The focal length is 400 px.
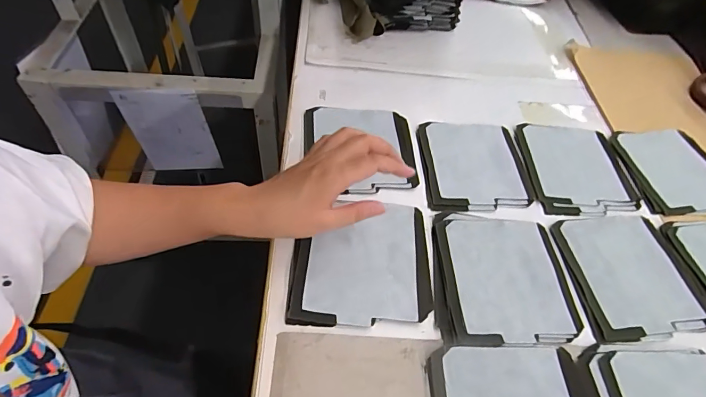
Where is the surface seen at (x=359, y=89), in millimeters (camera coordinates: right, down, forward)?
(9, -154, 564)

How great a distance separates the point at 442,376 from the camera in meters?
0.342

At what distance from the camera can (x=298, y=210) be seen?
1.134 feet

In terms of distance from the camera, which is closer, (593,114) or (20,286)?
(20,286)

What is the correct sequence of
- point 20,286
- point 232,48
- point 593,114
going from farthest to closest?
point 232,48
point 593,114
point 20,286

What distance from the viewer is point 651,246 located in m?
0.449

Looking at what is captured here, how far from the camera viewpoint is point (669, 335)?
38.5 cm

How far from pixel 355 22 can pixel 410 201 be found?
34.1cm

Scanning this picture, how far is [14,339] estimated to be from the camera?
227mm

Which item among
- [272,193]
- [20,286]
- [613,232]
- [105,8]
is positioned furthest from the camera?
[105,8]

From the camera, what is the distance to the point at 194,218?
0.348 metres

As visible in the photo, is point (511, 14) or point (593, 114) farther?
point (511, 14)

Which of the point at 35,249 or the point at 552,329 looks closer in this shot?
the point at 35,249

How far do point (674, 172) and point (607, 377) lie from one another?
0.311 metres

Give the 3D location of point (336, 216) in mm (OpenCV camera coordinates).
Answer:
(-15, 16, 361)

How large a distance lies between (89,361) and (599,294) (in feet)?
1.740

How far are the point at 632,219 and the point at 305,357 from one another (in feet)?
1.337

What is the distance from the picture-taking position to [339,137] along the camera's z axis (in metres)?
0.379

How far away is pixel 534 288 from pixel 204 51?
1.446 meters

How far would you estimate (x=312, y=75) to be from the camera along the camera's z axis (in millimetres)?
569

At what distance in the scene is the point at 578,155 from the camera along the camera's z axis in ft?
1.725

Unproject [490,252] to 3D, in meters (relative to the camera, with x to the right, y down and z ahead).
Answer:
(0.145, 0.057, 0.420)

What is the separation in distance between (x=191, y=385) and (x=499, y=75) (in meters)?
0.606
